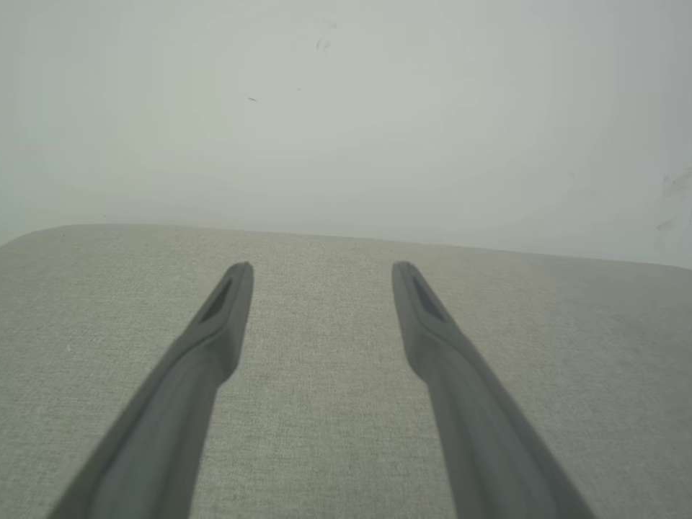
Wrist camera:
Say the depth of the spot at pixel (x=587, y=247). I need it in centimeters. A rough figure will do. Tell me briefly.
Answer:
74 cm or so.
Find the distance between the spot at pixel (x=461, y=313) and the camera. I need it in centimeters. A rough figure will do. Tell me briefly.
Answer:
It's 36 cm away.
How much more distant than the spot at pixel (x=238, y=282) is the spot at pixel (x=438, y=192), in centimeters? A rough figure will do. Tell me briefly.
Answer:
Around 57 cm, I think.
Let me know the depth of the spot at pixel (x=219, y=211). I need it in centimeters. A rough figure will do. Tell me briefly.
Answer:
Close to 65 cm.
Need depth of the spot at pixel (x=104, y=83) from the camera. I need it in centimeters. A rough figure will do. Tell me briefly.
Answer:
Maybe 54 cm.
